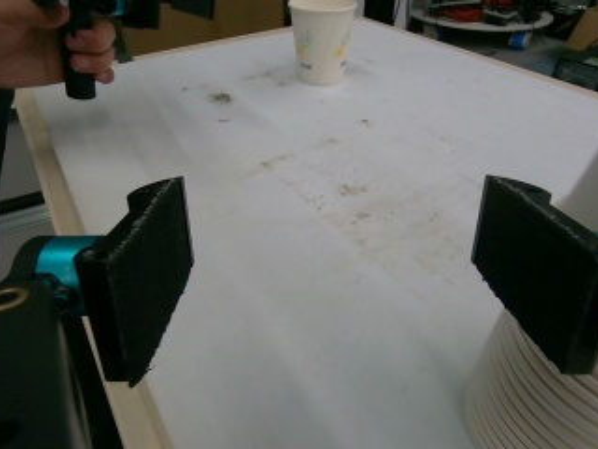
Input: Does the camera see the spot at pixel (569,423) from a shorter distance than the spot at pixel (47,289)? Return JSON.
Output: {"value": false}
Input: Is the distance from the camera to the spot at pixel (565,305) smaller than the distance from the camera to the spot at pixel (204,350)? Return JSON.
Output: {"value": true}
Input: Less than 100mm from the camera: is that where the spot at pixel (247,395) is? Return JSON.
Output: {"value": false}
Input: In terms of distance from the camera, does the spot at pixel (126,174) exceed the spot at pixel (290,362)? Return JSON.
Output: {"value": true}
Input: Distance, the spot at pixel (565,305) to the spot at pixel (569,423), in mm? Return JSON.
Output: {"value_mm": 71}
